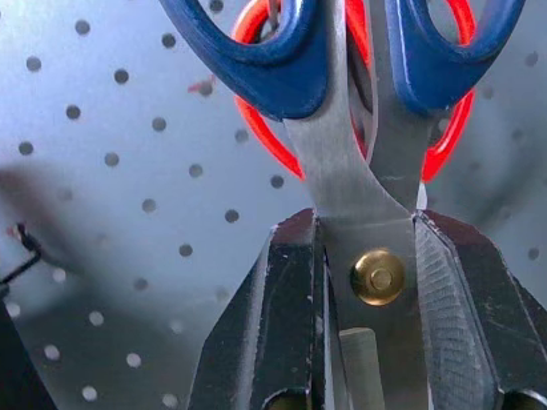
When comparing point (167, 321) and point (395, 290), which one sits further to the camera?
point (167, 321)

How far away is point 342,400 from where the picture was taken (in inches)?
3.99

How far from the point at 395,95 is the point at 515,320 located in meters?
0.044

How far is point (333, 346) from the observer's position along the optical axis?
99 millimetres

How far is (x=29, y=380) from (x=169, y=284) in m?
0.074

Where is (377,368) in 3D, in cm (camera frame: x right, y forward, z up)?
(2.0, 9.9, -3.1)

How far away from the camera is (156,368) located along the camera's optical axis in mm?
257

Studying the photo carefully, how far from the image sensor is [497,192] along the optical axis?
24.3 centimetres

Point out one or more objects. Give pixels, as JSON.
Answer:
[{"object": "hanging red scissors", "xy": [449, 12]}]

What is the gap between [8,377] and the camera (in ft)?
0.596

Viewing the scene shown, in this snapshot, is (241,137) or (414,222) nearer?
(414,222)

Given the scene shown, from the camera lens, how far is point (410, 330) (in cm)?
9.8

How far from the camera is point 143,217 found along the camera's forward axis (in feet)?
0.800

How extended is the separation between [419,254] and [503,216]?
0.571ft

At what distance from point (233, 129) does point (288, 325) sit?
177 millimetres

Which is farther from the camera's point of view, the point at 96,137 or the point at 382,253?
the point at 96,137

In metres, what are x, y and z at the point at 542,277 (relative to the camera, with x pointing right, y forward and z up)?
(0.134, 0.252, -0.036)

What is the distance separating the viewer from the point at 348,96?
8.9cm
